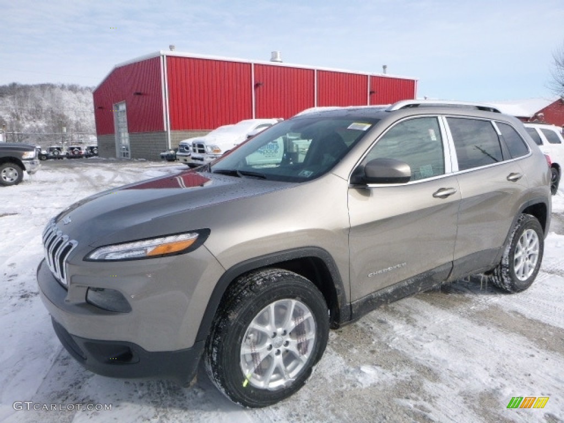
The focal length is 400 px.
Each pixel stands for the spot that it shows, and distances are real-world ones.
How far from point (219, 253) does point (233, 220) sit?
187 millimetres

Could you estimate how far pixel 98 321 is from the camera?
1.89 metres

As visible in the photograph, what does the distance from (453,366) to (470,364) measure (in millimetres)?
122

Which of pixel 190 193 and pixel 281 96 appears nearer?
pixel 190 193

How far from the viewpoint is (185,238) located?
1.95 meters

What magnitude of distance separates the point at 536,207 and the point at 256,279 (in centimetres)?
331

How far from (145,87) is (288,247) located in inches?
878

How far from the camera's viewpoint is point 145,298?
1.86 meters

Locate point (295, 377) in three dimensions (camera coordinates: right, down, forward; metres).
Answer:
(0.08, 0.95, 2.31)

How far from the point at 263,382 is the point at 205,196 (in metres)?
1.07

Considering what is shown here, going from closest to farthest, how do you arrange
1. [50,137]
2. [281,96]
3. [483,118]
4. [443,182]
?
[443,182], [483,118], [281,96], [50,137]

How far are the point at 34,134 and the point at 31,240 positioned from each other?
3316 inches

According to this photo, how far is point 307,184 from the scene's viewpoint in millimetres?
2389

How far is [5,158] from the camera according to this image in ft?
34.8

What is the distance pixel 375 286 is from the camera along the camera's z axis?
2.64 m

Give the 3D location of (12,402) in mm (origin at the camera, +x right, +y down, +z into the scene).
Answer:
(-1506, 1072, 2266)

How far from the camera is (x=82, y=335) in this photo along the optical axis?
1931 mm

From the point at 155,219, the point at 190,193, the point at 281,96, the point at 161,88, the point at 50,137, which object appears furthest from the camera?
the point at 50,137

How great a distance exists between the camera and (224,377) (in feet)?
6.69

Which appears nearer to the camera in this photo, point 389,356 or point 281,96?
point 389,356

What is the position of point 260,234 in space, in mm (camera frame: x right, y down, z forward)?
(-113, 121, 2094)

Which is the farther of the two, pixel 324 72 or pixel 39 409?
pixel 324 72

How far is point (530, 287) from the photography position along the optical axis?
158 inches
